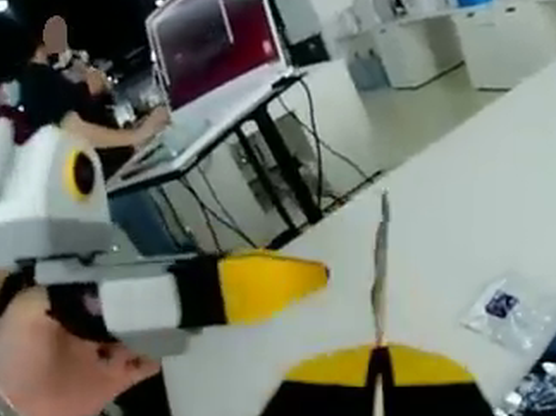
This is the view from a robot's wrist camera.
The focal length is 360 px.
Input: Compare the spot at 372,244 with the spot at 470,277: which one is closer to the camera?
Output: The spot at 470,277 is nearer.
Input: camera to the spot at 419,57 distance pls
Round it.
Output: 330 cm from the camera.
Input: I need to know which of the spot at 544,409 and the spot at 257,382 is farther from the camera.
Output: It would be the spot at 257,382.
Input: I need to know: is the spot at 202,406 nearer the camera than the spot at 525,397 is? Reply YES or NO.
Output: NO
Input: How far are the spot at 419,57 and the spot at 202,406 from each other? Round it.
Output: 379 cm
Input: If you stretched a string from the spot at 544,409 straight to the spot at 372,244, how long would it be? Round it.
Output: Close to 26 cm.
